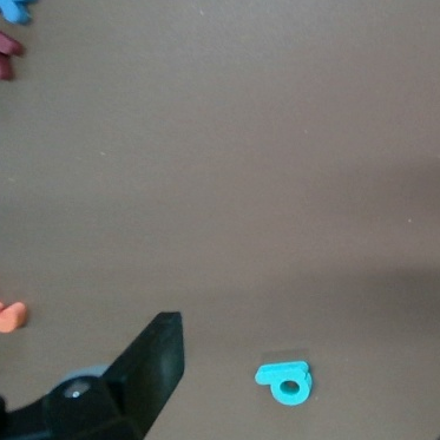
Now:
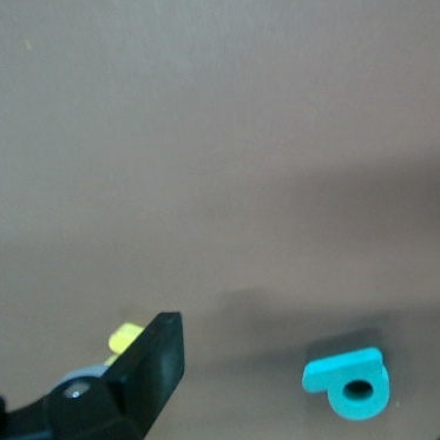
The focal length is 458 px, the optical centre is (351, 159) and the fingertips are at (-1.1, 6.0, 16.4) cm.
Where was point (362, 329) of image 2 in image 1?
[296, 348]
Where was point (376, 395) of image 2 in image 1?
[301, 391]
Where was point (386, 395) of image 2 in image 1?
[307, 391]
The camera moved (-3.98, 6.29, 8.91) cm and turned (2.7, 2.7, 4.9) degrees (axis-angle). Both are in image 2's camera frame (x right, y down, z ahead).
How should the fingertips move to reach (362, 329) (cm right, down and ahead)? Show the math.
In image 1: (296, 348)
Lens distortion: small
Corrected for the turn = (296, 348) rotated by (-2.7, -2.7, -4.9) degrees = (290, 380)
Parallax in x = 290 - 362 = -72 px
Pixels from centre = 290 - 351 = -61 px
Depth = (focal length * move right - pixels from centre * move ahead) / parallax = (458 * (-3.98) - (-61) * 8.91) / (-72) = (-1822.84 - (-543.51)) / (-72) = -1279.33 / (-72) = 17.8 cm
Right of the camera = (x - centre x) * depth / focal length = (362 - 351) * 17.8 / 458 = 0.4 cm
Down from the camera = (y - centre y) * depth / focal length = (329 - 159) * 17.8 / 458 = 6.6 cm
From the fingertips = (right, down, depth) - fingertips = (0.4, 6.6, 17.8) - (-1.1, 6.0, 16.4) = (1.5, 0.6, 1.4) cm
Between the fingers? maybe
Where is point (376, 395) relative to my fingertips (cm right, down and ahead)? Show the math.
In image 1: (301, 391)
Lens distortion: small
Corrected for the turn = (301, 391) rotated by (-2.7, -2.7, -4.9) degrees = (299, 425)
Parallax in x = 299 - 376 = -77 px
Pixels from centre = 299 - 351 = -52 px
Depth = (focal length * move right - pixels from centre * move ahead) / parallax = (458 * (-3.98) - (-52) * 8.91) / (-77) = (-1822.84 - (-463.32)) / (-77) = -1359.52 / (-77) = 17.7 cm
Right of the camera = (x - centre x) * depth / focal length = (376 - 351) * 17.7 / 458 = 1.0 cm
Down from the camera = (y - centre y) * depth / focal length = (395 - 159) * 17.7 / 458 = 9.1 cm
From the fingertips = (right, down, depth) - fingertips = (1.0, 9.1, 17.7) - (-1.1, 6.0, 16.4) = (2.1, 3.1, 1.3) cm
Between the fingers? no
